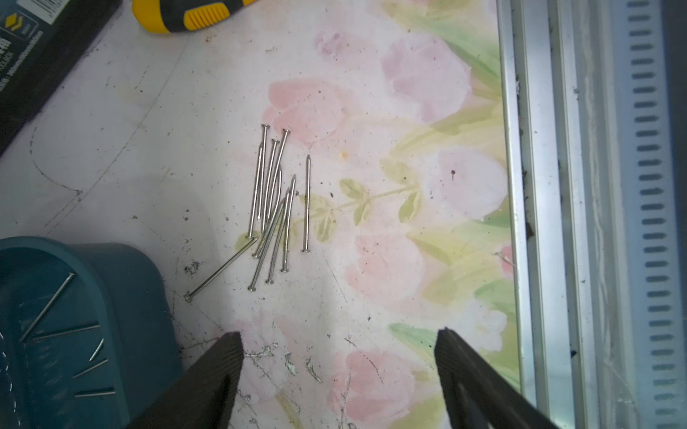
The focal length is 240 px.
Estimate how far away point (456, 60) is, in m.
0.202
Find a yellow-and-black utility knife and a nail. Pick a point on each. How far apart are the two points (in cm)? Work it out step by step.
Yellow-and-black utility knife: pixel (161, 15), depth ≈ 18.3 cm
Nail: pixel (189, 295), depth ≈ 19.7 cm
Offset in the image plane ≈ 20.5 cm
Depth offset = 19.7 - 18.3 = 1.4 cm
Straight-line distance = sqrt(offset in the image plane^2 + depth offset^2) = sqrt(20.5^2 + 1.4^2) = 20.5 cm
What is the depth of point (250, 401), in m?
0.199
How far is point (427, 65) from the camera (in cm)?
20.2
